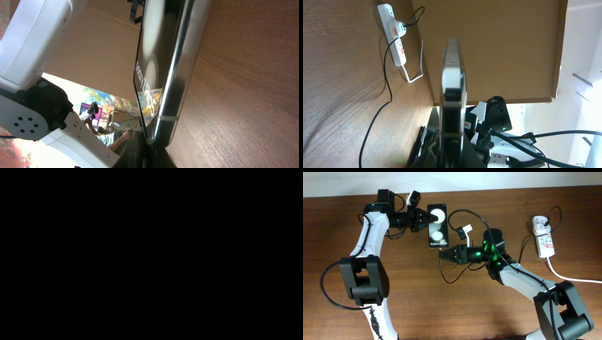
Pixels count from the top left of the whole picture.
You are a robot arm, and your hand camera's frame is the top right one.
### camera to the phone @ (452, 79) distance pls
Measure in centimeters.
6.2

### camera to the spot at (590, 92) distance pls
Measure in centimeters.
247.1

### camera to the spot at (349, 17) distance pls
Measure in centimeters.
35.6

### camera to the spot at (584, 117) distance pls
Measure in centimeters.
268.6

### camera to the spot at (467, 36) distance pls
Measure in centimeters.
86.6

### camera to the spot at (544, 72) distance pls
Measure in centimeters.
91.3

